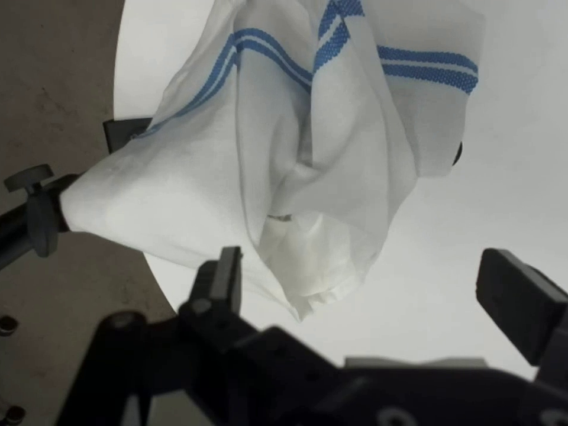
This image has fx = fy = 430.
**From where this photo was taken, how far away is the spot at pixel (465, 165)? Round it. Spell it out.**
Nineteen inches.

**For this image, determine the depth of the towel at (276, 136). Round it. Spell it out.**
Nine inches.

**camera to the thumb screw at (30, 178) longer than camera to the spot at pixel (145, 74)? Write 1 for yes and 0 for no.**
0

**Is the distance from the camera to the spot at pixel (189, 371) greater than the distance to the spot at pixel (329, 332)? Write 1 for yes and 0 for no.**
0

**When you look at this picture and think about how far things are from the camera, which would you say is nearer, the spot at pixel (403, 350) or the spot at pixel (239, 40)?**
The spot at pixel (239, 40).

